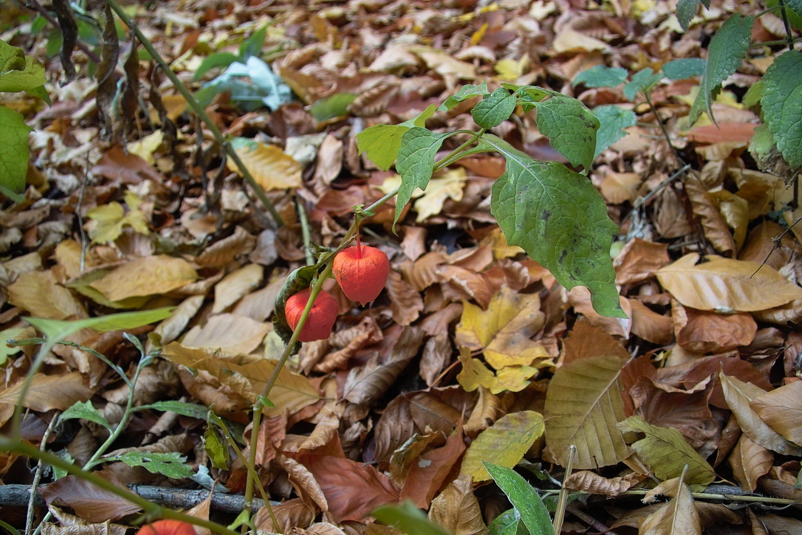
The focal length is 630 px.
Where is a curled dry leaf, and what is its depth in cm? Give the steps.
Location: (601, 483)
Opposite edges: (565, 482), (643, 480)
Span in pixels = √((643 - 565)² + (482 - 480)²) = 78 px
Physical span ≈ 5.6 cm
Depth = focal length × physical span / span in pixels = 630 × 5.6 / 78 = 45.2 cm
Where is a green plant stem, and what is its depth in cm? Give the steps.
Location: (310, 305)
Opposite edges: (246, 508), (483, 128)
Span in pixels = √((483 - 246)² + (508 - 128)²) = 448 px
Physical span ≈ 28.7 cm
Depth = focal length × physical span / span in pixels = 630 × 28.7 / 448 = 40.4 cm
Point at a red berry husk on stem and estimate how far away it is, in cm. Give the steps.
Location: (362, 272)
Opposite edges: (355, 245), (368, 302)
Span in pixels = √((368 - 355)² + (302 - 245)²) = 58 px
Physical span ≈ 3.6 cm
Depth = focal length × physical span / span in pixels = 630 × 3.6 / 58 = 39.1 cm
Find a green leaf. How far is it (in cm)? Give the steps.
Location: (557, 222)
Opposite edges: (487, 134), (625, 316)
Span in pixels = √((625 - 487)² + (316 - 134)²) = 228 px
Physical span ≈ 13.8 cm
Depth = focal length × physical span / span in pixels = 630 × 13.8 / 228 = 38.1 cm
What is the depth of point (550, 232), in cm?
37.9
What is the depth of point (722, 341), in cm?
51.4
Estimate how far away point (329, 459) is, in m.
0.499
